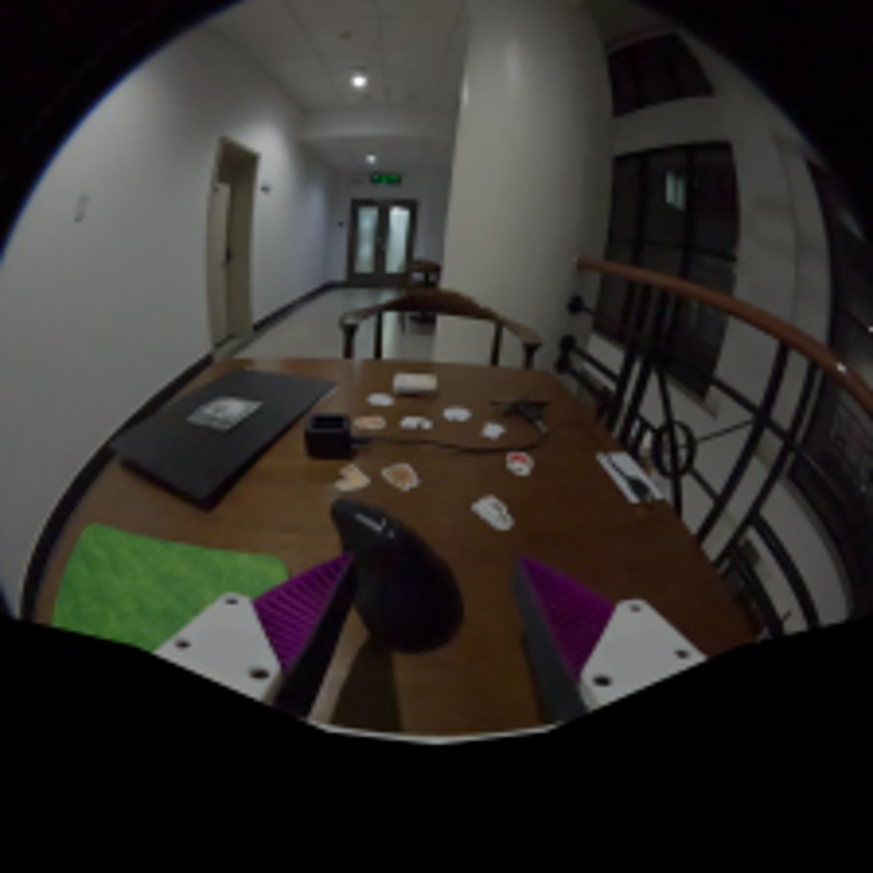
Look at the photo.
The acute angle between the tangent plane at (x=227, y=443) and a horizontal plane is 2 deg.
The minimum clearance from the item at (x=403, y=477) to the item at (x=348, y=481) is 1.4 cm.
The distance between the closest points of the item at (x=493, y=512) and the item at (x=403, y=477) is 6.0 cm.
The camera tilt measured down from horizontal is 31 deg.
